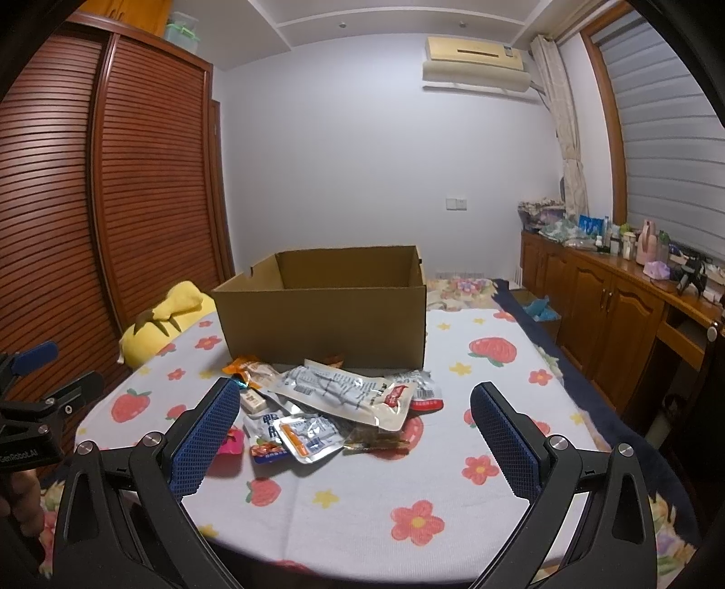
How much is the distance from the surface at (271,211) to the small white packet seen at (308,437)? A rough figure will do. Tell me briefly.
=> Close to 2.2 m.
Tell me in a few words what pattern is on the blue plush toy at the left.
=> The plush is yellow, with dark stripes.
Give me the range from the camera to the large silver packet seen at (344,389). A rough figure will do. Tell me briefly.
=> It's 0.3 m away.
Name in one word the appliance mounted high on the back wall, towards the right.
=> Conditioner
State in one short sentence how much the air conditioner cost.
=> The photo can't show what the air conditioner cost.
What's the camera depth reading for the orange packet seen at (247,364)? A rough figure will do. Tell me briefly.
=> The orange packet seen at (247,364) sits about 0.4 m away.
